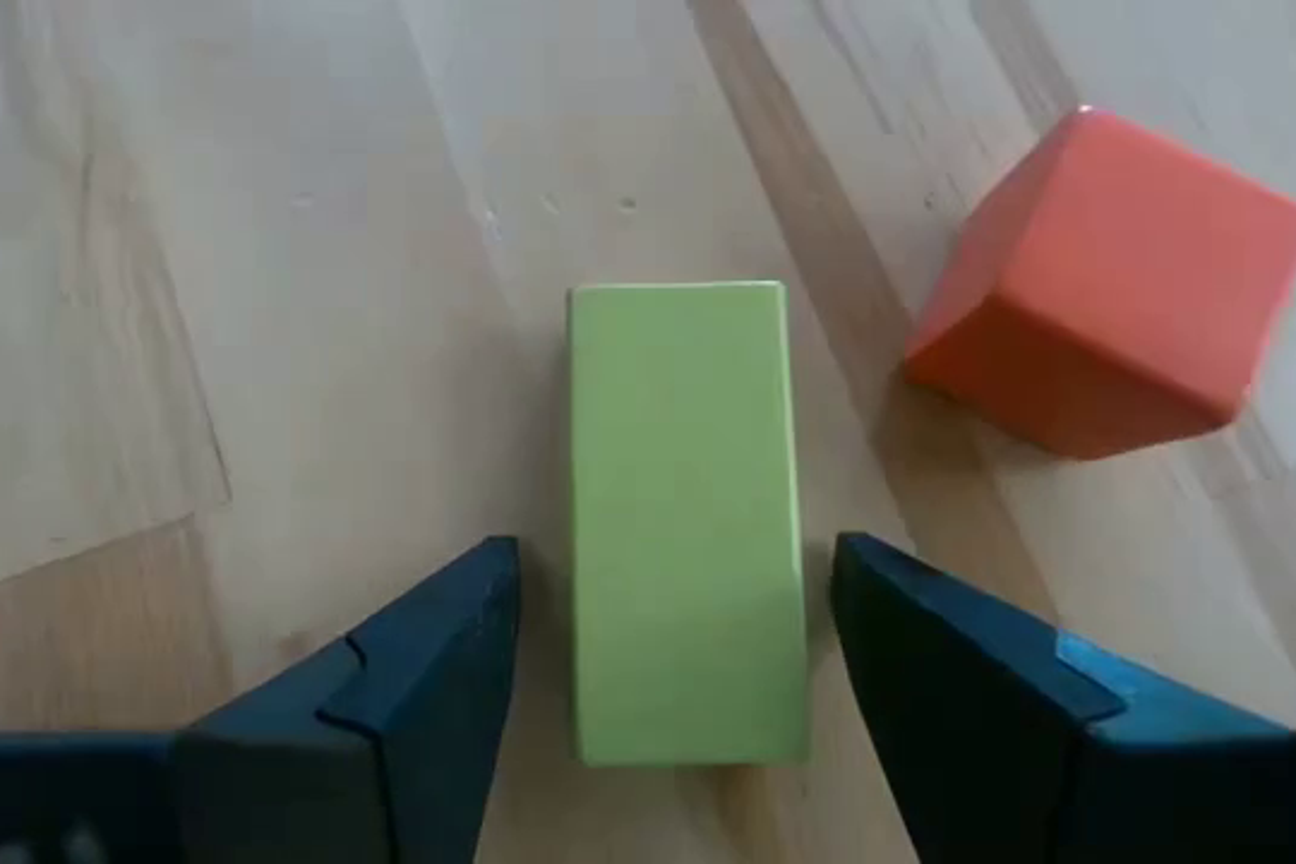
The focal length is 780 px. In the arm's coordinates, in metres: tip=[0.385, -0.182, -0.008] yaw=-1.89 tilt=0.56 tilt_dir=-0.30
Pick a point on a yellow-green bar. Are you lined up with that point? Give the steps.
Yellow-green bar: pixel (682, 519)
Where the gripper would land: (689, 567)
Offset right in the picture ≈ -0.003 m
Offset up in the picture ≈ 0.005 m
Picture right, in the arm's axes = (cos(yaw), sin(yaw)) = (cos(-1.89), sin(-1.89)) = (-0.314, -0.949)
Picture up, in the arm's axes = (-sin(yaw), cos(yaw)) = (0.949, -0.314)
Move = offset right × picture right + offset up × picture up = -0.003 × (-0.314, -0.949) + 0.005 × (0.949, -0.314) = (0.006, 0.001) m
Goal = tip + move = (0.385, -0.182) + (0.006, 0.001) = (0.391, -0.181) m
Distance to move = √(0.006² + 0.001²) = 0.006 m
Lined up (within 0.02 m)? 0.006 < 0.02, so yes
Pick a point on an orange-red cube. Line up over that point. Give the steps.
Orange-red cube: pixel (1107, 284)
Where the gripper would land: (689, 567)
Offset right in the picture ≈ 0.044 m
Offset up in the picture ≈ 0.030 m
Picture right, in the arm's axes = (cos(yaw), sin(yaw)) = (cos(-1.89), sin(-1.89)) = (-0.314, -0.949)
Picture up, in the arm's axes = (-sin(yaw), cos(yaw)) = (0.949, -0.314)
Move = offset right × picture right + offset up × picture up = 0.044 × (-0.314, -0.949) + 0.030 × (0.949, -0.314) = (0.015, -0.051) m
Goal = tip + move = (0.385, -0.182) + (0.015, -0.051) = (0.400, -0.233) m
Distance to move = √(0.015² + (-0.051)²) = 0.053 m
Lined up to begin with (within 0.02 m)? 0.053 ≥ 0.02, so no
